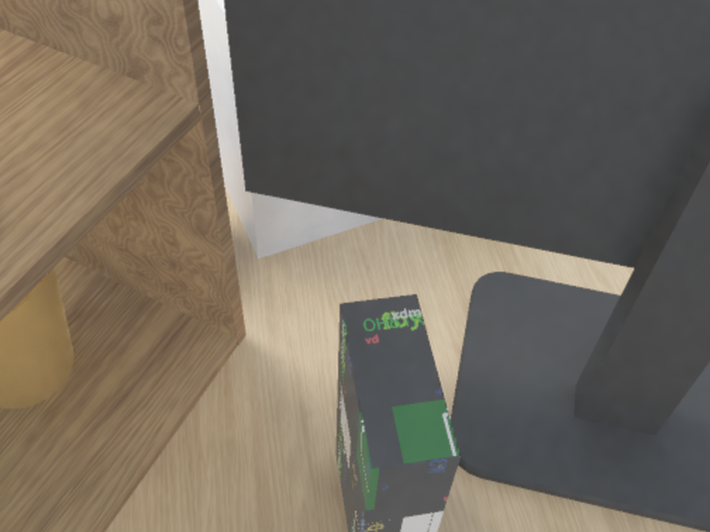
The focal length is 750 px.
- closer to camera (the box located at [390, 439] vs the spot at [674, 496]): box located at [390, 439]
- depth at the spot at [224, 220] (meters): 0.458
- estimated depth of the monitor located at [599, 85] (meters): 0.341
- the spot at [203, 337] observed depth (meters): 0.553
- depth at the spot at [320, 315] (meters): 0.580
